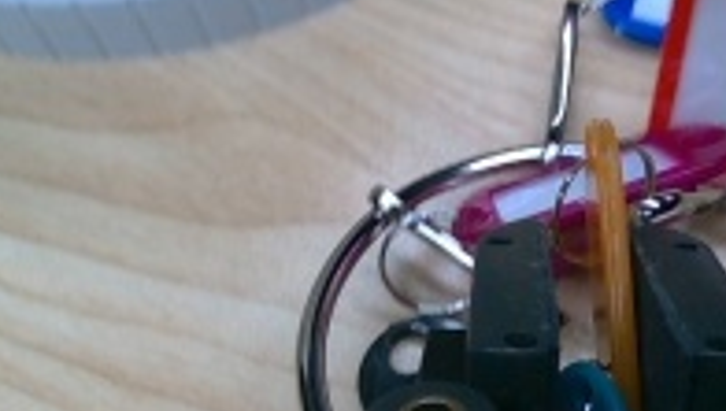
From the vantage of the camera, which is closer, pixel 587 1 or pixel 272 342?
pixel 272 342

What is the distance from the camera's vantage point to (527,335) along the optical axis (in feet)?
0.257

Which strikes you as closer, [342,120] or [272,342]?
[272,342]

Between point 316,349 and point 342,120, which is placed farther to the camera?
point 342,120

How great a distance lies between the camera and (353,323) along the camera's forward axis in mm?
135

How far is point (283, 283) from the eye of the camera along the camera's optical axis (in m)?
0.142

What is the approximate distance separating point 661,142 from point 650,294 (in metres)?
0.044

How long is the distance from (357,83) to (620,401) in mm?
94

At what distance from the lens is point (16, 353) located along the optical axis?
14.4cm

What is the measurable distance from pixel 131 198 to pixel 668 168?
9.5cm

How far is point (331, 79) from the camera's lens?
0.164 meters

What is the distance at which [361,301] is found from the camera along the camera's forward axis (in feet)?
0.450

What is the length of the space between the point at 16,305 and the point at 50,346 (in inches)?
0.42

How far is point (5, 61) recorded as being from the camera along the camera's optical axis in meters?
0.180

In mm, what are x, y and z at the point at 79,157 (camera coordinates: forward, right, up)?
(163, -51, 9)

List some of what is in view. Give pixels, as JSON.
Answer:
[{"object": "thin metal ring", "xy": [350, 279]}]

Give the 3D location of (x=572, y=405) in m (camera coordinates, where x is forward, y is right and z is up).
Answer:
(0.089, 0.024, -0.023)

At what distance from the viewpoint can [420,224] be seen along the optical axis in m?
0.140
